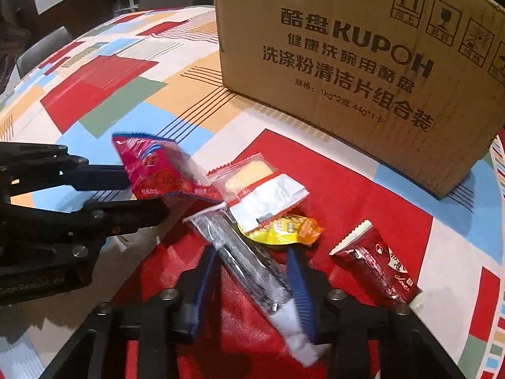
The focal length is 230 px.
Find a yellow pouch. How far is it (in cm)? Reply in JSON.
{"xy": [286, 229], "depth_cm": 11.9}
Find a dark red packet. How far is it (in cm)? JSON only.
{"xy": [379, 264], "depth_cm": 10.6}
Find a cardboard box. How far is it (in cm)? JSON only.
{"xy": [360, 45], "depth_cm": 10.6}
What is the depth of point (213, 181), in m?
0.151
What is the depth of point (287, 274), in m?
0.110
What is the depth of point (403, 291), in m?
0.095
